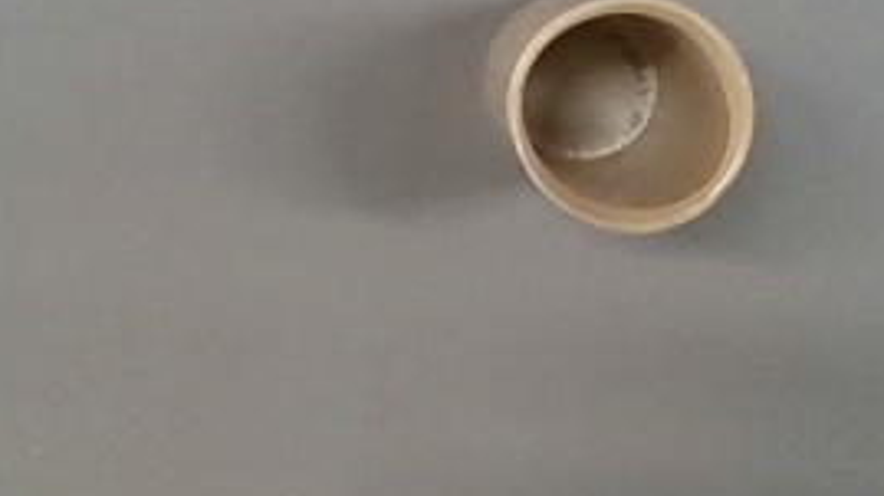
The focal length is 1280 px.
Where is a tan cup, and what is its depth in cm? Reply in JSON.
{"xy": [619, 93], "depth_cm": 54.1}
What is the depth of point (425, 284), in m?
0.571
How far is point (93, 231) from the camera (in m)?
0.571
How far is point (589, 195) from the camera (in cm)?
49.5
